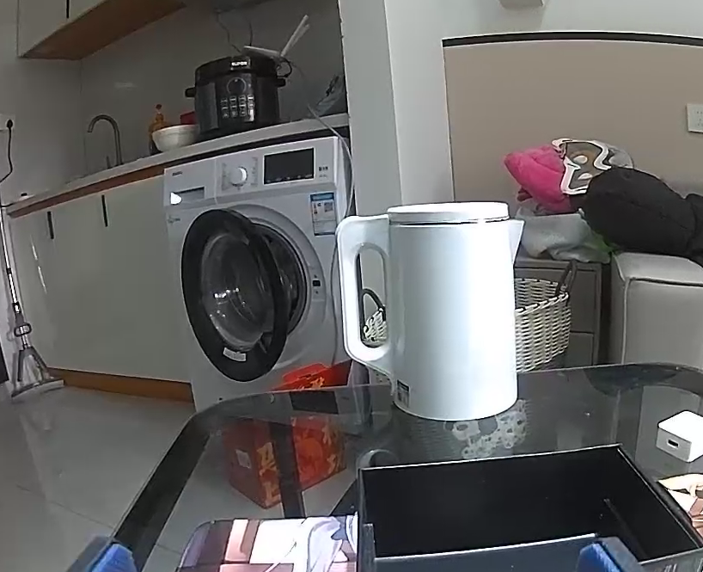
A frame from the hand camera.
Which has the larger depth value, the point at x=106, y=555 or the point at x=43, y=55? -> the point at x=43, y=55
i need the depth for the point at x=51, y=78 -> about 230.9 centimetres
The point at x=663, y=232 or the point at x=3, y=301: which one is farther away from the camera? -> the point at x=3, y=301
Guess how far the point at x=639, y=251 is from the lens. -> about 111.0 centimetres
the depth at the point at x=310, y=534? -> about 35.4 centimetres
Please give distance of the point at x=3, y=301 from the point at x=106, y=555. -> about 256.7 centimetres
